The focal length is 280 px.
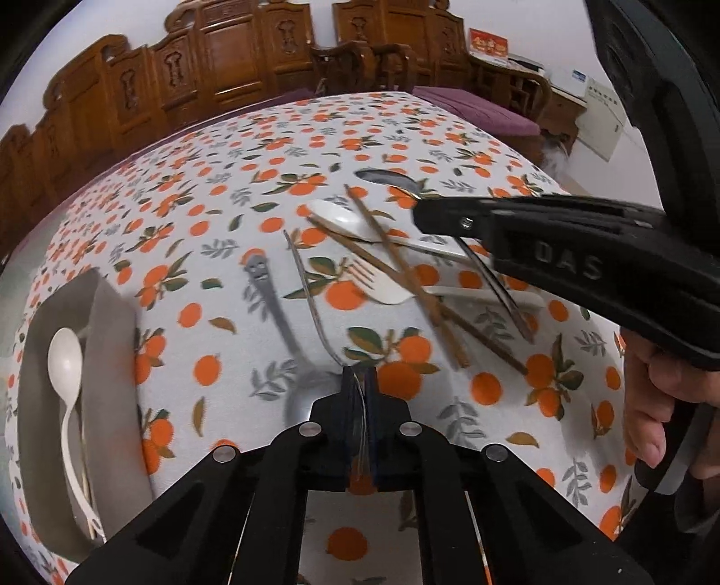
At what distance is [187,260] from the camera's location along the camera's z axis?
0.207m

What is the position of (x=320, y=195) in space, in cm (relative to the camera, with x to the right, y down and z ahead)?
(-3.8, -10.8, 25.1)

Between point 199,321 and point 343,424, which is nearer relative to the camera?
point 343,424

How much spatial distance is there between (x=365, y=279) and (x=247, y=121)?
45.2 cm

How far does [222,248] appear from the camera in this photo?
213mm

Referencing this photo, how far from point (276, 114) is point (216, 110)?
2.353ft

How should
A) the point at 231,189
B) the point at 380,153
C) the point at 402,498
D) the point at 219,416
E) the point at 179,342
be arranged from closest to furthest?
the point at 402,498, the point at 219,416, the point at 179,342, the point at 231,189, the point at 380,153

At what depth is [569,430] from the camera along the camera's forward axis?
0.128 m

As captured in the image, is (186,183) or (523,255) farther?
(186,183)

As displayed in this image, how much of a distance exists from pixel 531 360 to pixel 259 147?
0.405 meters

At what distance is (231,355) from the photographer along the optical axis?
161 millimetres

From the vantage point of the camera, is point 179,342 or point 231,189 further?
point 231,189

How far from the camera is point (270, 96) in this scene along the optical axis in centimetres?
85.5

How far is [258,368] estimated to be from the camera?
157 millimetres

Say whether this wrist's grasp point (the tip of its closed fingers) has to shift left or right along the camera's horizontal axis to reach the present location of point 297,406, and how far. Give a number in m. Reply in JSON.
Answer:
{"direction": "left", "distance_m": 0.035}

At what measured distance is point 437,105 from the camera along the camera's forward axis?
0.691 m

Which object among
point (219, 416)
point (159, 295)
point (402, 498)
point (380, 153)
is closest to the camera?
point (402, 498)

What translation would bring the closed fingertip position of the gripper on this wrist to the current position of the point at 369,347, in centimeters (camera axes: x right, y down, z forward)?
(0.6, -1.0, 3.5)

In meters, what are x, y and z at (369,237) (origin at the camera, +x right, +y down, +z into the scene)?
(0.008, -0.054, 0.213)

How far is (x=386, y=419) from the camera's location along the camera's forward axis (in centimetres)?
8.7

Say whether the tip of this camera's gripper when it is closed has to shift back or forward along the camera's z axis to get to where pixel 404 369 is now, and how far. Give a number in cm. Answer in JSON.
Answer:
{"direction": "forward", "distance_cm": 2.7}

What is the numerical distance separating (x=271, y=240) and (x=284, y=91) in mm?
1082

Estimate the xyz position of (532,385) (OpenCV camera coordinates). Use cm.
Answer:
(11.1, 5.1, 14.8)

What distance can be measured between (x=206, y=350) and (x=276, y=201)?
0.515 ft

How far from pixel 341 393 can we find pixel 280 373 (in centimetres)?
6.8

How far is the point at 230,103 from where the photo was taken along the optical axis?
80.9 cm

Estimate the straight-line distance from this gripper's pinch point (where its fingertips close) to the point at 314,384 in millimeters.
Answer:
35
